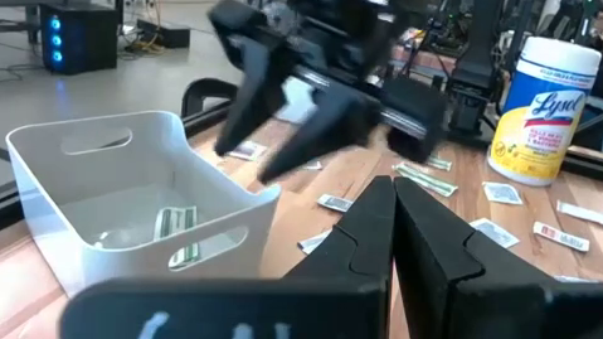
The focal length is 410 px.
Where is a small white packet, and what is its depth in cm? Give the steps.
Location: (501, 193)
Endpoints: (484, 190), (518, 196)
Apparent span = sqrt((518 - 484)**2 + (196 - 190)**2) = 35 px
Physical span ~ 5.2 cm
Depth = focal length * physical span / apparent span = 410 * 5.2 / 35 = 60.9 cm
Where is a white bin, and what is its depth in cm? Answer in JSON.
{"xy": [107, 169], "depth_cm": 40.4}
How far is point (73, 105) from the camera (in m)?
2.565
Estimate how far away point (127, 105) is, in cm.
271.0
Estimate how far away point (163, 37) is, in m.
3.820
